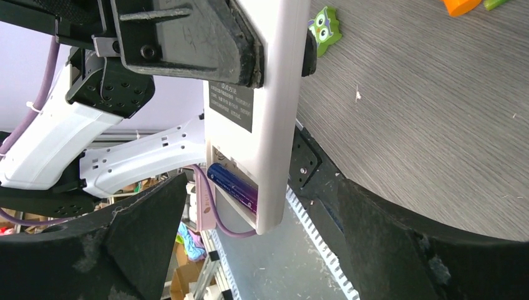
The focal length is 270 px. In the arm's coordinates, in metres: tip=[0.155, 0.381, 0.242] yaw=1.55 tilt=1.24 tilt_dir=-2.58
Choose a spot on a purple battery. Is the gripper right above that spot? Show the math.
Purple battery: pixel (239, 190)
Where the gripper would land: (260, 181)
Error right in the image ≈ 0.021 m (as if seen from straight overhead; perspective puts the point's pixel left of the landing spot)
Error up in the image ≈ -0.002 m
Image right, in the arm's axes = (cos(yaw), sin(yaw)) = (cos(1.55), sin(1.55)) = (0.021, 1.000)
Image up, in the arm's axes = (-sin(yaw), cos(yaw)) = (-1.000, 0.021)
Move = error right × image right + error up × image up = 0.021 × (0.021, 1.000) + (-0.002) × (-1.000, 0.021) = (0.002, 0.021) m
Goal = tip + move = (0.155, 0.381) + (0.002, 0.021) = (0.157, 0.402) m
Length of the move = √(0.002² + 0.021²) = 0.021 m
Lined up (within 0.02 m)? 0.021 ≥ 0.02, so no
